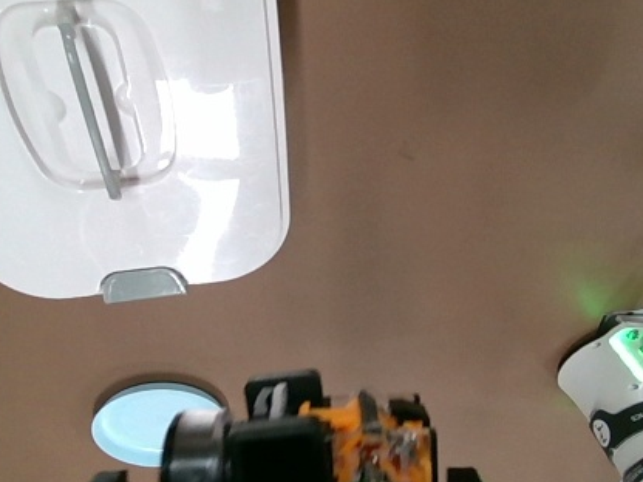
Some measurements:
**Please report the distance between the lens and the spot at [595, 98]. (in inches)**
23.8 inches, roughly.

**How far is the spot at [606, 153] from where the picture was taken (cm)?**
The depth is 65.0 centimeters.

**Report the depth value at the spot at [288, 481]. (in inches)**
7.3 inches.

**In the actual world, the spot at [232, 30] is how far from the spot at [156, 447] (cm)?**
Just about 69.0 centimeters.

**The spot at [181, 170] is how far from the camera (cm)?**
It's 42.1 centimeters away.

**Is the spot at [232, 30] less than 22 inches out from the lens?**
Yes

